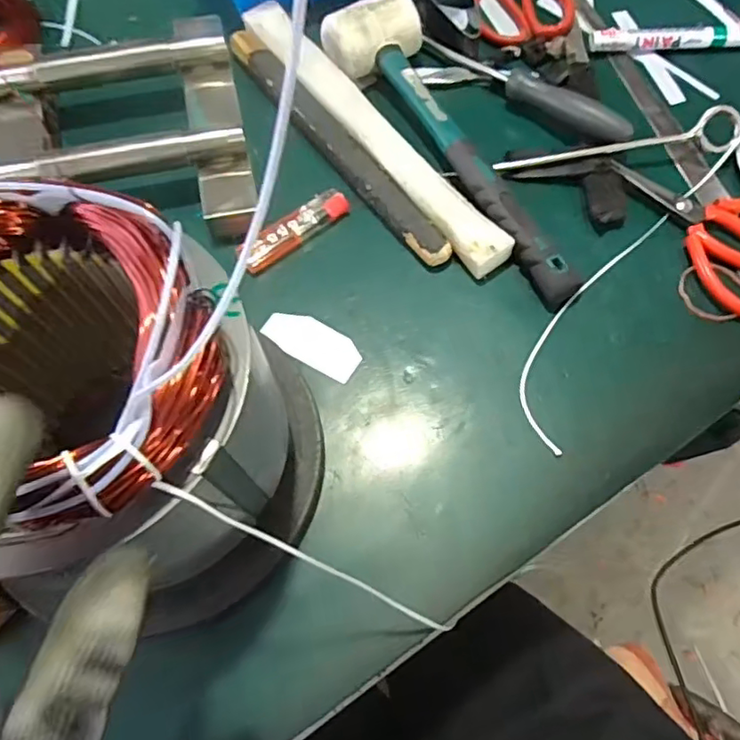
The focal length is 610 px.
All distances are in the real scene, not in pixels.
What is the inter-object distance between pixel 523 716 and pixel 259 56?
55.3 cm

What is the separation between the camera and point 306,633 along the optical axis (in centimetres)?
34.0

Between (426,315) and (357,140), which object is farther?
(357,140)

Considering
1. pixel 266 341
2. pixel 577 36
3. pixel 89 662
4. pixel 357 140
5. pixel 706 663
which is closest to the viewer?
pixel 89 662

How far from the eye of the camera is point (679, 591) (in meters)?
0.960

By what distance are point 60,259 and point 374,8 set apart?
326 millimetres

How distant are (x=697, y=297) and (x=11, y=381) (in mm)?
416

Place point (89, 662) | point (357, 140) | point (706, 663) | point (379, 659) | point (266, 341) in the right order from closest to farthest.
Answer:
point (89, 662)
point (379, 659)
point (266, 341)
point (357, 140)
point (706, 663)

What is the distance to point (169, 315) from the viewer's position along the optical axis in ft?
0.739

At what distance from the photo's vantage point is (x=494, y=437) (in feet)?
1.238

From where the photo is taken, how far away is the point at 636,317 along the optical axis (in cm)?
40.8

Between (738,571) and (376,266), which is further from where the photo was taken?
(738,571)

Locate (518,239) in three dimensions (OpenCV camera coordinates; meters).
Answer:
(0.103, -0.089, 0.412)

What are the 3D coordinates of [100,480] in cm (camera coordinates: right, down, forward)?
(-8.8, 3.7, 20.8)

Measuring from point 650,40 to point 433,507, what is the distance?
41.9cm

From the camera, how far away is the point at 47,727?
0.166m

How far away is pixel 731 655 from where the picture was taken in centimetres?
92.8

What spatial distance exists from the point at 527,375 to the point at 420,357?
72 millimetres

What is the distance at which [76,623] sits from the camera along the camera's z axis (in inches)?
6.91

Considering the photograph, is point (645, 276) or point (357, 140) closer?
point (645, 276)

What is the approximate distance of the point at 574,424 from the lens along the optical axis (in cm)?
37.9

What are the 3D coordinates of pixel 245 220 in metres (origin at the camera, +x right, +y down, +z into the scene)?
(-0.085, -0.105, 0.440)

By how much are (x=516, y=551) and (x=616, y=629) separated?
73.5cm
